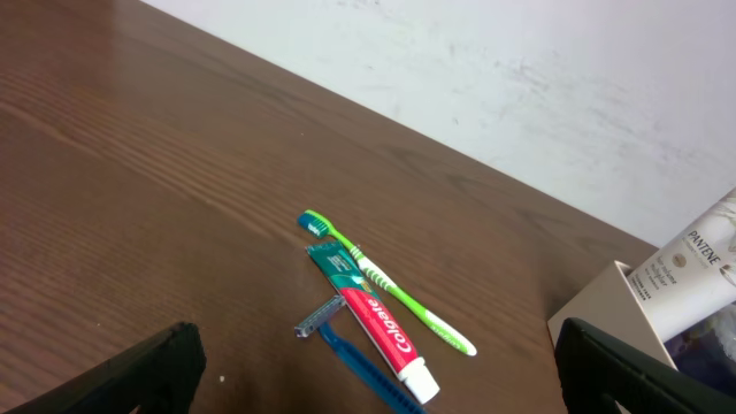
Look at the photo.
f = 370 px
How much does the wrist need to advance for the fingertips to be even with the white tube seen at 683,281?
Close to 5.4 inches.
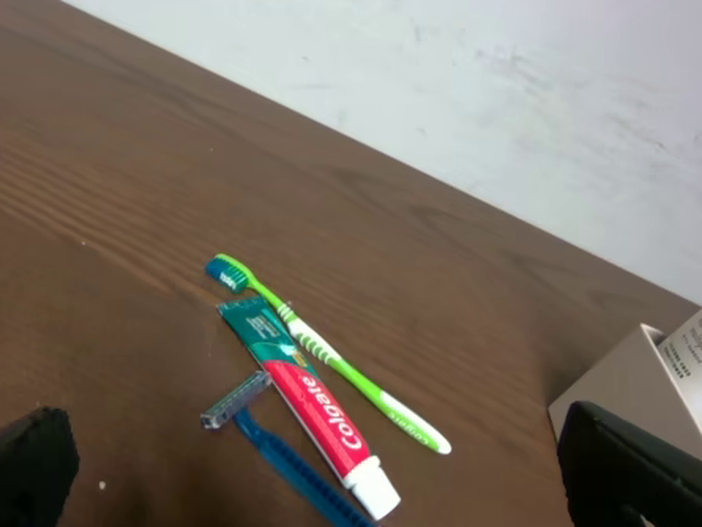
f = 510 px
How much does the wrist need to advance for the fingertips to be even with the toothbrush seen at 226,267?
Close to 8.8 inches.
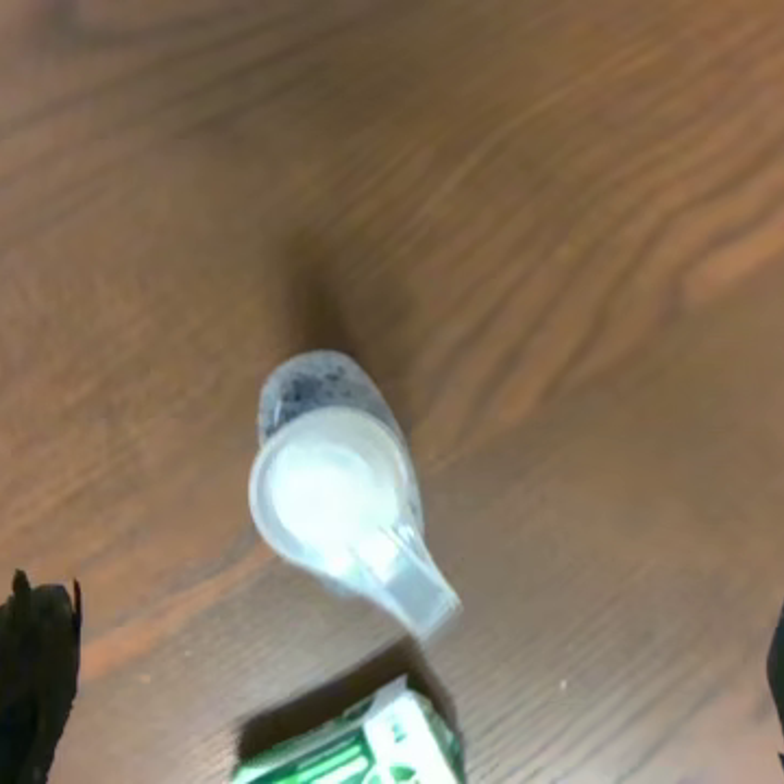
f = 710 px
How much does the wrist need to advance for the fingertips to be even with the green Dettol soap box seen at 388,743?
Close to 5.2 inches.
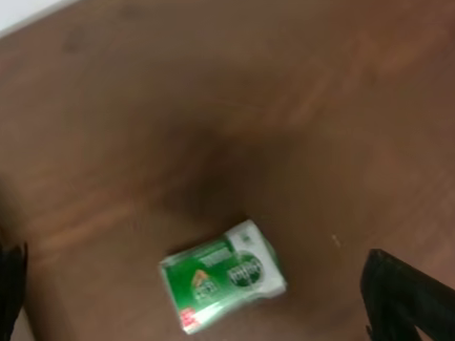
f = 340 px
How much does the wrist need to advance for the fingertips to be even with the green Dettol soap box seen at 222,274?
Close to 5.1 inches.
